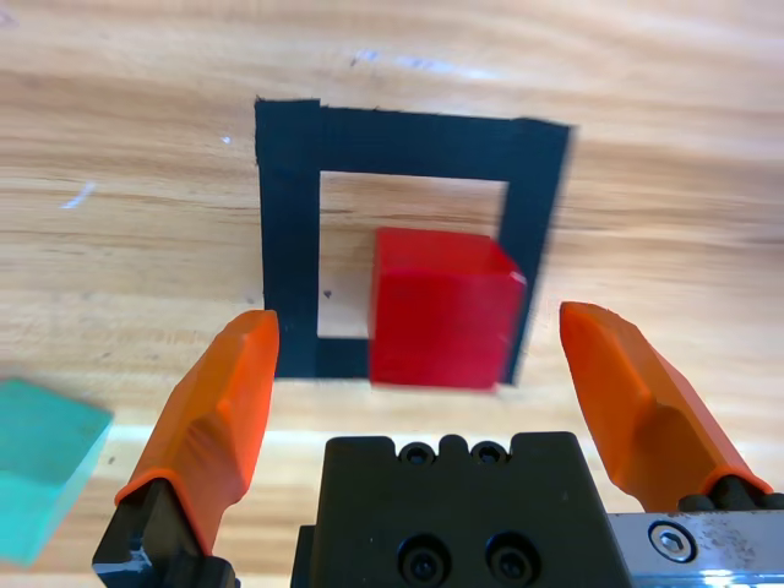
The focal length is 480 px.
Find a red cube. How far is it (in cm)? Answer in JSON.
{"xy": [447, 294], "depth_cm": 13.4}
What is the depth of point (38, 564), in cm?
22.8
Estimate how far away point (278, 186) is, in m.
0.160
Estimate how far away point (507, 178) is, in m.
0.163
